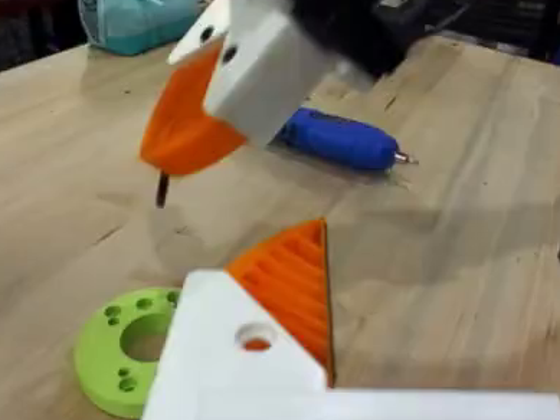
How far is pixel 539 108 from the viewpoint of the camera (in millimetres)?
690

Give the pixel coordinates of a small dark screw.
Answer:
(161, 192)

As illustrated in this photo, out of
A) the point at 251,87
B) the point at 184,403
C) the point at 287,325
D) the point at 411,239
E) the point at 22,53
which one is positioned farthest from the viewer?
the point at 22,53

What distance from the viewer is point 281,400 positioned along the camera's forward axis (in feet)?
0.291

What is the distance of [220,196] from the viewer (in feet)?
1.558

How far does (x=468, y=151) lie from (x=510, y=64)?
33.8 cm

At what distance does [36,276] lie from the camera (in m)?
0.382

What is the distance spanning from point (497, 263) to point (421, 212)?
84 mm

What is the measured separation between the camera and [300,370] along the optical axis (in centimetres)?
10.0

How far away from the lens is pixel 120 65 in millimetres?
698

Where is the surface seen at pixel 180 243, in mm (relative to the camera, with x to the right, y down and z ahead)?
(-77, 27, 419)

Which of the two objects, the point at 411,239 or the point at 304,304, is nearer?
the point at 304,304

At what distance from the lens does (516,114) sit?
0.666 m

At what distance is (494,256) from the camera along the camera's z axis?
42.9 cm

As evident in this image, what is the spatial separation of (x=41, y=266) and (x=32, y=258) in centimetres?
1.2

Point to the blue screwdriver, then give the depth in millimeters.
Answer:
(334,138), 517 millimeters

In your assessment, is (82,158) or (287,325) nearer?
(287,325)

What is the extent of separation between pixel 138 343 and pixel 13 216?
173mm

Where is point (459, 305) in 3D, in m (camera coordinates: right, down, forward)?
(0.134, 0.071, 0.381)
